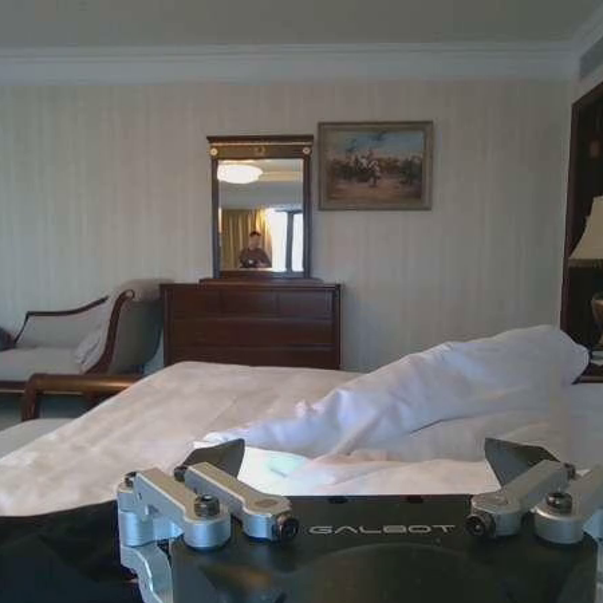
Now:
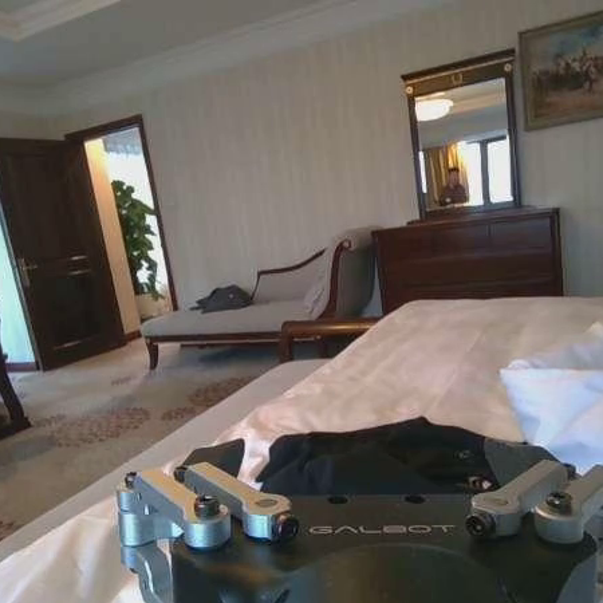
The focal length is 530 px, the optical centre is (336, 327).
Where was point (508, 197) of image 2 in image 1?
[300, 268]
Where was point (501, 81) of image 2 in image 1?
[300, 161]
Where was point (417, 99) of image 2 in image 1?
[221, 162]
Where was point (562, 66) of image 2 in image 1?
[352, 159]
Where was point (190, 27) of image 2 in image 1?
out of view
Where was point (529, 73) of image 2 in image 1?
[325, 159]
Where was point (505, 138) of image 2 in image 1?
[301, 213]
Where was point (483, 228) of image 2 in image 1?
[271, 294]
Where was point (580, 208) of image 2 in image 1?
[361, 287]
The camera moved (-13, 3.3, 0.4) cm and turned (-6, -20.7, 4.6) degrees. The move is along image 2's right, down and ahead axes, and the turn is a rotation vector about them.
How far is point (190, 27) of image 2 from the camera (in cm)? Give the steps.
Match in image 1: out of view, so can't triangulate
Depth by eye ~ 362.6 cm
